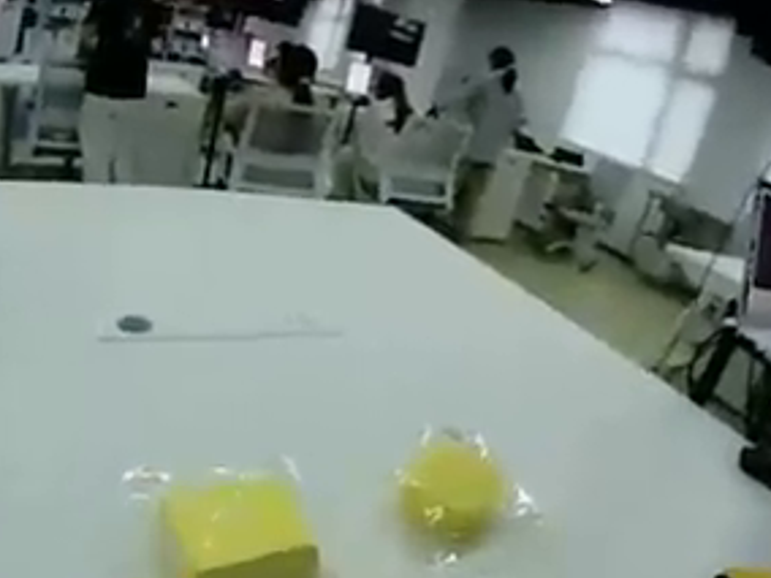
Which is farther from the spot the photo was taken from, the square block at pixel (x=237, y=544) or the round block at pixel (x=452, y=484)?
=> the round block
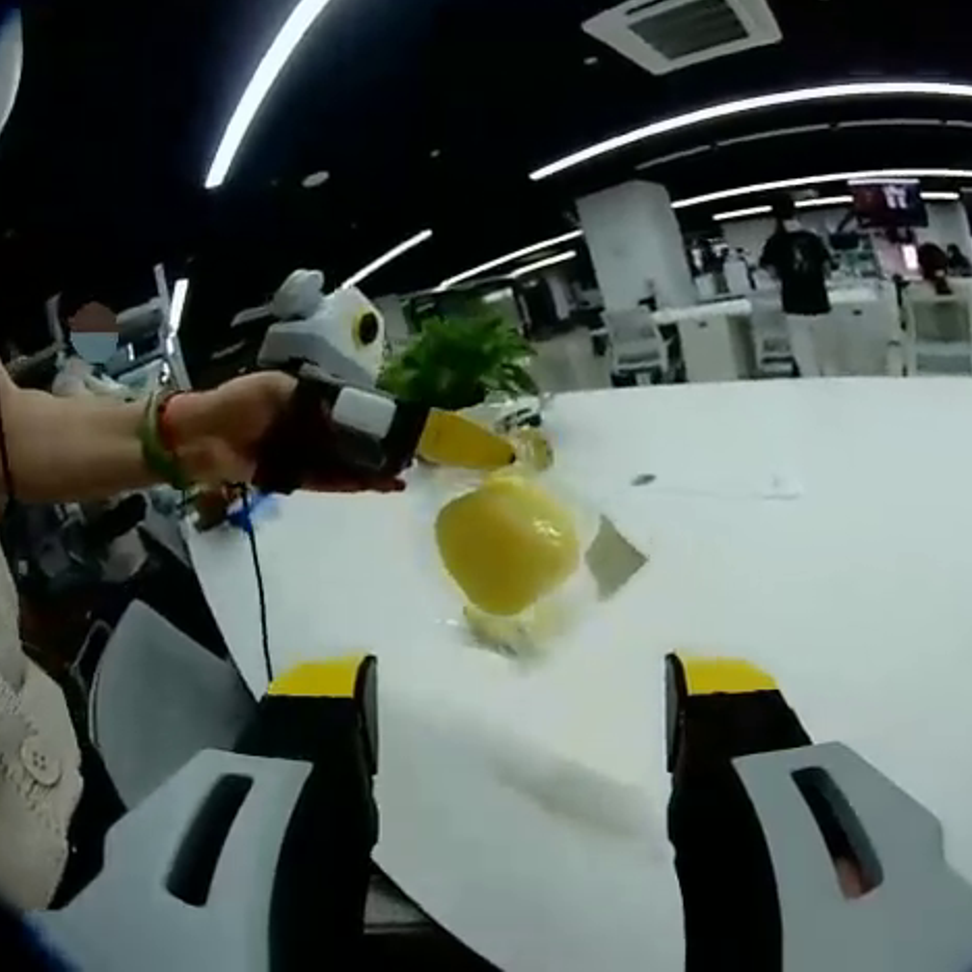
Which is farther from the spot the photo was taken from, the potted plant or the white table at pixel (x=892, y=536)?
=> the potted plant
